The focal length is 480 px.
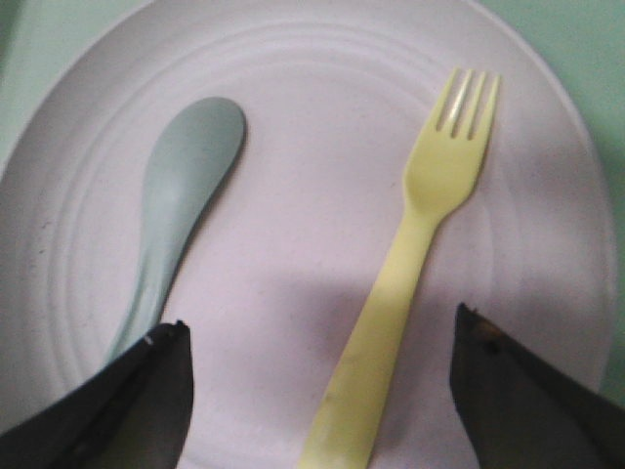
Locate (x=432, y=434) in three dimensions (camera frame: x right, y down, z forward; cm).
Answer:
(4.2, 7.3, 16.7)

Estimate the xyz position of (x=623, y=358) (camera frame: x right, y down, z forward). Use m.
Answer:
(0.102, 0.044, 0.158)

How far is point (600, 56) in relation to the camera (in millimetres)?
184

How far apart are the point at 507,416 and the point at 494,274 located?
93mm

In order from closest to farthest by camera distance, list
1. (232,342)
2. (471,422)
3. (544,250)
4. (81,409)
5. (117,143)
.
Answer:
(81,409) → (471,422) → (544,250) → (232,342) → (117,143)

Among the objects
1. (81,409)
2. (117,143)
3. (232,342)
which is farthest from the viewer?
(117,143)

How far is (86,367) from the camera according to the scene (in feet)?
0.64

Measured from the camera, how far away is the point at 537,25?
192 mm

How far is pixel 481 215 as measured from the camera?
17.9 centimetres

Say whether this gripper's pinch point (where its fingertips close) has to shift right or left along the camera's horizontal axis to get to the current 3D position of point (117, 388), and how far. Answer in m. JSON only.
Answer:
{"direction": "left", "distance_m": 0.036}

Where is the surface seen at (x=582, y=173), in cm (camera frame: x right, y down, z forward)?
(8.5, -1.5, 15.0)

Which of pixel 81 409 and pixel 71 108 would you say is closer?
pixel 81 409

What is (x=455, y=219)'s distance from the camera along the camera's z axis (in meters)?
0.18

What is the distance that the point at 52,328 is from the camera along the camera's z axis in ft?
0.64

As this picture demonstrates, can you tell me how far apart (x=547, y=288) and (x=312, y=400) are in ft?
0.30

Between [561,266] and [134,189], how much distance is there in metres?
0.17

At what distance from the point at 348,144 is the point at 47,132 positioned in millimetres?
124

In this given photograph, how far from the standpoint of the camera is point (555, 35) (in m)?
0.19

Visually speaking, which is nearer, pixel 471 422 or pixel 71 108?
pixel 471 422

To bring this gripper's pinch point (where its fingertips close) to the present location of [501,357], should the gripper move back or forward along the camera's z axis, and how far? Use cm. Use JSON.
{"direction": "back", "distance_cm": 2.6}

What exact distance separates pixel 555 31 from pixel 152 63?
6.47 inches

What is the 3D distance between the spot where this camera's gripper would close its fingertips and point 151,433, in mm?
42

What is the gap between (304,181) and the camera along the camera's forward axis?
0.641 ft

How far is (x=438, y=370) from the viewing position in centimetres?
17.1

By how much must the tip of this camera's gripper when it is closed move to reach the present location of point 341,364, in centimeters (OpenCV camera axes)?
(0.8, 1.8, 5.2)

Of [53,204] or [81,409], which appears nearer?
[81,409]

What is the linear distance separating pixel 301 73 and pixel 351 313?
0.336 feet
